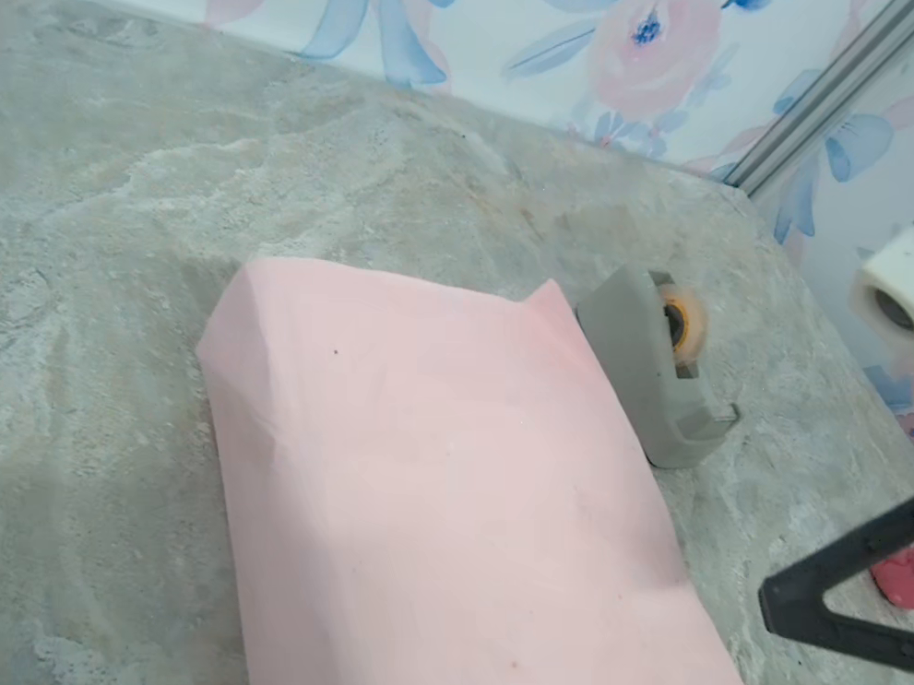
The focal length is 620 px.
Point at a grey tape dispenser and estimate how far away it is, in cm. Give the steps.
Pixel: (655, 362)
Opposite edges: (618, 270), (711, 453)
Span in pixels = √((711 − 618)² + (453 − 270)²) = 205 px
True span ≈ 12.0 cm
Distance = focal length × true span ÷ span in pixels = 620 × 12.0 ÷ 205 = 36.3 cm
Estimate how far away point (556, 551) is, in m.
0.214
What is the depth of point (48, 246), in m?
0.265
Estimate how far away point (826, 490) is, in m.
0.461
